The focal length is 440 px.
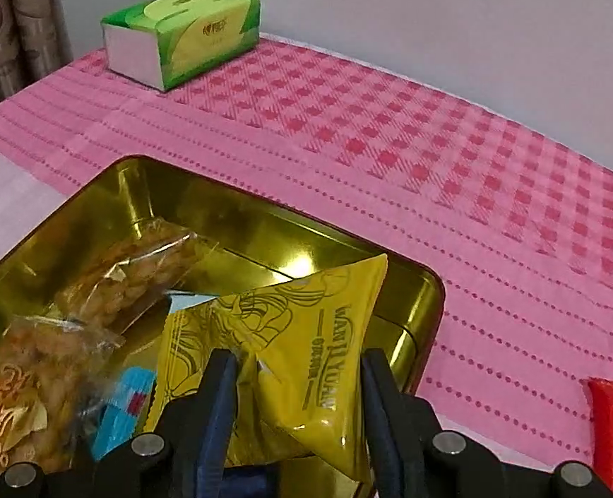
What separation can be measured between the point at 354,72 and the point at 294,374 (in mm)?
362

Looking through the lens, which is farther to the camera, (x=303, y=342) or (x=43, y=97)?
(x=43, y=97)

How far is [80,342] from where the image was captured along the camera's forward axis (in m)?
0.149

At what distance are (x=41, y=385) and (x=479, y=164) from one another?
1.030 ft

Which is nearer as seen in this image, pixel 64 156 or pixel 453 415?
pixel 453 415

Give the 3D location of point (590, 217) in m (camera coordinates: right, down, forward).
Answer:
(0.221, -0.025, 0.287)

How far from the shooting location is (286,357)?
11.5 centimetres

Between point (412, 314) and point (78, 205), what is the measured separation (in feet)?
0.556

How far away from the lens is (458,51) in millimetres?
360

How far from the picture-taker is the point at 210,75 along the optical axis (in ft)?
1.263

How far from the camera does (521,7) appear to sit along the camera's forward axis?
0.299 m

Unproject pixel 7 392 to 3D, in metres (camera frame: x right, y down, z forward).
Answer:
(-0.106, 0.051, 0.122)

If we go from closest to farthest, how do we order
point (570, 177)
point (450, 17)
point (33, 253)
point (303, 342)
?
point (303, 342) → point (33, 253) → point (570, 177) → point (450, 17)

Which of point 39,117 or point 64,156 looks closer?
point 64,156

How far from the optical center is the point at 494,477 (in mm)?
65

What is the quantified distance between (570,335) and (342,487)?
0.509 feet

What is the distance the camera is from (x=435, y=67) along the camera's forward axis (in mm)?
383

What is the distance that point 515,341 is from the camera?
210mm

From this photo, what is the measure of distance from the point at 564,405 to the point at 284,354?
16.3 centimetres

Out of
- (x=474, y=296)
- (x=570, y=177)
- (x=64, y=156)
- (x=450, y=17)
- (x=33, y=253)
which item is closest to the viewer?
(x=33, y=253)

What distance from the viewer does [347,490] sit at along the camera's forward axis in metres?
0.157

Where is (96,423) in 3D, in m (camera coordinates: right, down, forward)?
(-0.080, 0.067, 0.143)

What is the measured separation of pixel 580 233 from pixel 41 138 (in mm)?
432
